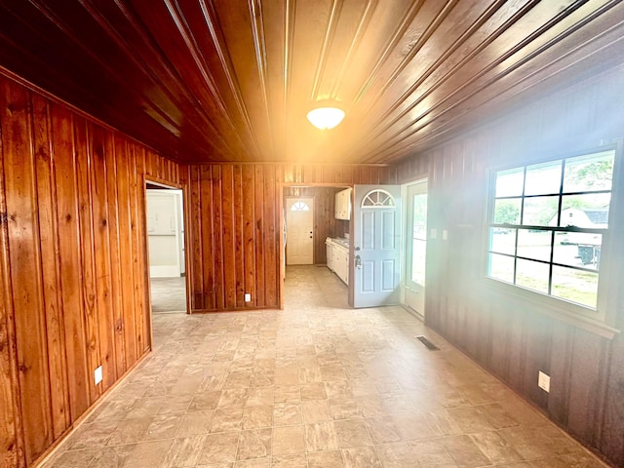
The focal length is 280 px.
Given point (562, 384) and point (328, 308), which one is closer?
point (562, 384)

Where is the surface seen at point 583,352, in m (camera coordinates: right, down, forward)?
(1.83, 0.80, 1.87)

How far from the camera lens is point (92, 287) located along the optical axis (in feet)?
7.48

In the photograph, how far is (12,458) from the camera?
5.17 feet

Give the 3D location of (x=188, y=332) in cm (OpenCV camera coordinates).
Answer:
(-164, 132, 371)

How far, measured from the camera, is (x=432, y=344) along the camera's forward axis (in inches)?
131

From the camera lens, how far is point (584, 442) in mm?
1858

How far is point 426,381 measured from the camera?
258 cm

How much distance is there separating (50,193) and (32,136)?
0.36m

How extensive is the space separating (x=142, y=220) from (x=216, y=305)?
191 cm

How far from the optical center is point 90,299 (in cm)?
225

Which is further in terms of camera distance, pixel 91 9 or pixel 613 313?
pixel 613 313

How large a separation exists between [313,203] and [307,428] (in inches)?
270

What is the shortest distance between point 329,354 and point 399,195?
8.98ft

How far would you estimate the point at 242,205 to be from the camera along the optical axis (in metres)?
4.42

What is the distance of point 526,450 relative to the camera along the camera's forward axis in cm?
182

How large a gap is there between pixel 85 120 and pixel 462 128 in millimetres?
3300

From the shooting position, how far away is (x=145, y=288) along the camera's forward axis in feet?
10.5

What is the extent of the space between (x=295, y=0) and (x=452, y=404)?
288 cm

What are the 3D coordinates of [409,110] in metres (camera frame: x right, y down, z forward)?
(0.81, -1.02, 2.29)

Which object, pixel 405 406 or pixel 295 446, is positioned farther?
pixel 405 406

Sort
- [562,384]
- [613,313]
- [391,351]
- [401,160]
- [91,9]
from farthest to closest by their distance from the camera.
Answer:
[401,160] > [391,351] > [562,384] > [613,313] > [91,9]

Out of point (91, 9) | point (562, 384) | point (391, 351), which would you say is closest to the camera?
point (91, 9)
